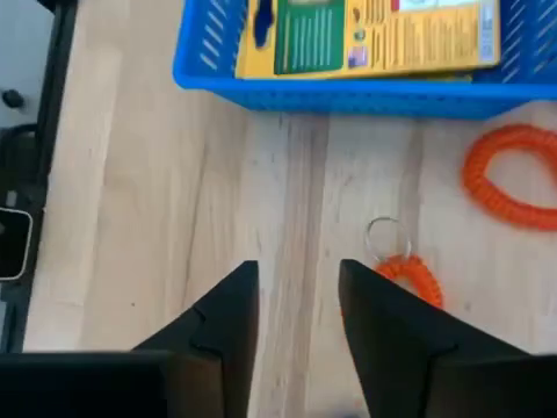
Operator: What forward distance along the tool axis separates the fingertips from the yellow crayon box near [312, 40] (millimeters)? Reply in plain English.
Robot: The forward offset of the yellow crayon box near [312, 40] from the gripper's fingertips along the gripper's pointing direction is 101 mm.
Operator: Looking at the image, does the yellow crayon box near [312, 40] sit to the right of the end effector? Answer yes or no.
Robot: yes
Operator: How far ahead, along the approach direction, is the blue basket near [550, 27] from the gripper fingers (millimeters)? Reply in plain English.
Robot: The gripper's remaining advance to be level with the blue basket near [550, 27] is 54 mm.
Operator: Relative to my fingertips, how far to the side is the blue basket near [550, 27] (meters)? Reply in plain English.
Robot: Lining my fingers up with the blue basket near [550, 27] takes a sideways move of 0.094 m right.
